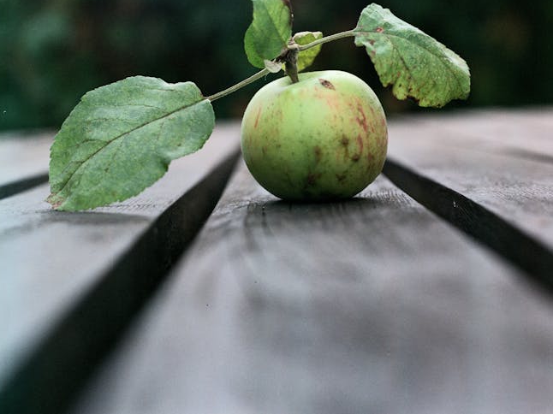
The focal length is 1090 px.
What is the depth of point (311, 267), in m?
0.36
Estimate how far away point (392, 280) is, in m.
0.35
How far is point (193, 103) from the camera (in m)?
0.45
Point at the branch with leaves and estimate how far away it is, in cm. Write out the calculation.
Pixel: (185, 118)
Edge pixels: (51, 159), (428, 36)
Apparent size = √((428 − 51)² + (159 − 36)²) = 397 px
Physical size ≈ 16.1 cm
Distance = focal length × physical size / apparent size = 1090 × 16.1 / 397 = 44.2 cm
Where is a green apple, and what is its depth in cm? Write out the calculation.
Pixel: (314, 135)
Edge pixels: (240, 144), (386, 130)
Apparent size = √((386 − 240)² + (144 − 130)²) = 147 px
Physical size ≈ 6.1 cm
Distance = focal length × physical size / apparent size = 1090 × 6.1 / 147 = 45.2 cm
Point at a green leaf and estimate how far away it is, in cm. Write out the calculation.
Pixel: (125, 139)
Edge pixels: (48, 199), (200, 93)
Apparent size = √((200 − 48)² + (199 − 93)²) = 185 px
Physical size ≈ 7.5 cm
Distance = focal length × physical size / apparent size = 1090 × 7.5 / 185 = 44.2 cm
